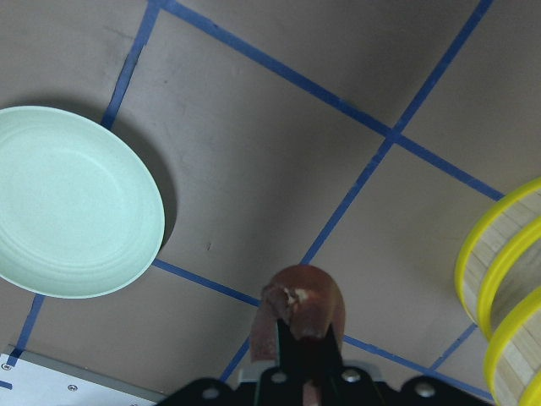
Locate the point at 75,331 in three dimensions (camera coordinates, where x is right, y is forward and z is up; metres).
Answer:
(-0.235, 0.463, -0.153)

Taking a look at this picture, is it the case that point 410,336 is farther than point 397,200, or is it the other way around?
point 410,336

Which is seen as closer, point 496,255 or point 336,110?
point 336,110

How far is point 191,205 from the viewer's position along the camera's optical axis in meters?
0.401

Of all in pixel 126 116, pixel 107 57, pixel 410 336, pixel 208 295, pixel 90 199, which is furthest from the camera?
pixel 410 336

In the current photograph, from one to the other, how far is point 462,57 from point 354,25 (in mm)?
104

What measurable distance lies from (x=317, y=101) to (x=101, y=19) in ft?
0.645

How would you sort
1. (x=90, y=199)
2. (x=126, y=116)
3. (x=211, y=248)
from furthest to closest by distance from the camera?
(x=211, y=248) → (x=90, y=199) → (x=126, y=116)

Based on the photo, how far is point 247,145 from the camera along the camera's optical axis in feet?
1.233

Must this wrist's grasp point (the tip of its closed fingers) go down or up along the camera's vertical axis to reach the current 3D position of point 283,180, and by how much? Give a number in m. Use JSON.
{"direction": "up", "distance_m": 0.080}

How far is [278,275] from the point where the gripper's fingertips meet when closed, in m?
0.030

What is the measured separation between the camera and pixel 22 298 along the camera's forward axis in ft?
1.437

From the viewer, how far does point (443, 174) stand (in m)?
0.400

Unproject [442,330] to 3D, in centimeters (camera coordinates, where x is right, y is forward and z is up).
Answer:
(21.2, 49.2, -16.1)

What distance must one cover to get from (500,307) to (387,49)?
0.871 ft

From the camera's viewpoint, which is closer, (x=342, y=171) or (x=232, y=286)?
(x=342, y=171)

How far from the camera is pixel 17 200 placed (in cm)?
38.3

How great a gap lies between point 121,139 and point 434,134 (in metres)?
0.301

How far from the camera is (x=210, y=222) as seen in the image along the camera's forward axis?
1.345ft

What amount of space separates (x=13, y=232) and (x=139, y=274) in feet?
0.439

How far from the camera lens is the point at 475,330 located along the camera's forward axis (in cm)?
49.5

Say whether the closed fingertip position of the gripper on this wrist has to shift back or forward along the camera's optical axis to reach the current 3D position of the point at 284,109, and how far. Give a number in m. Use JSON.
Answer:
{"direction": "forward", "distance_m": 0.203}

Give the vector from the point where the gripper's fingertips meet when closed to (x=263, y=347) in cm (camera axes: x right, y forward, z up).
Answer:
(-1.6, 0.4, -0.3)

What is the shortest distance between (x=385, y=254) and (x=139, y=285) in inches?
10.96

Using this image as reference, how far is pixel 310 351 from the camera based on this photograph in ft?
0.450

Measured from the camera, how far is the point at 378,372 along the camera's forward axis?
124 millimetres

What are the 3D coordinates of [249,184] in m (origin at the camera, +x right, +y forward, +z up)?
(-0.025, 0.394, 0.018)
